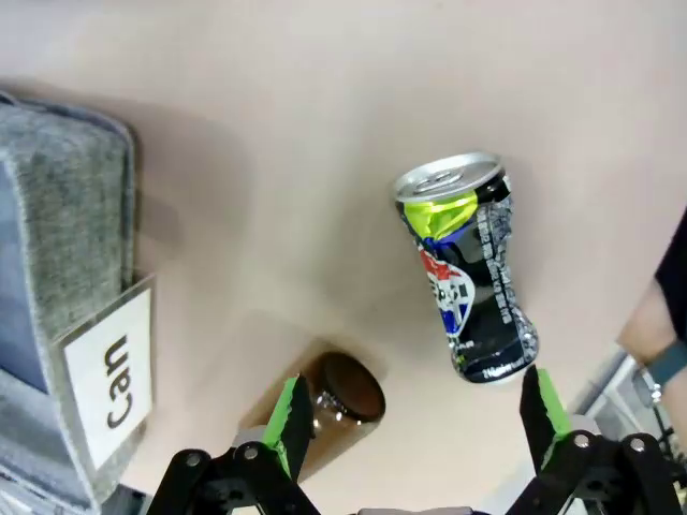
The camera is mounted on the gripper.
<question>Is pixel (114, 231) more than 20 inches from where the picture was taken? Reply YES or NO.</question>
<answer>NO.</answer>
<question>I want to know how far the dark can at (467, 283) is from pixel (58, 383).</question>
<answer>7.8 inches.</answer>
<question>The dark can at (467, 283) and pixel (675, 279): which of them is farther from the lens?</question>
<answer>Pixel (675, 279).</answer>
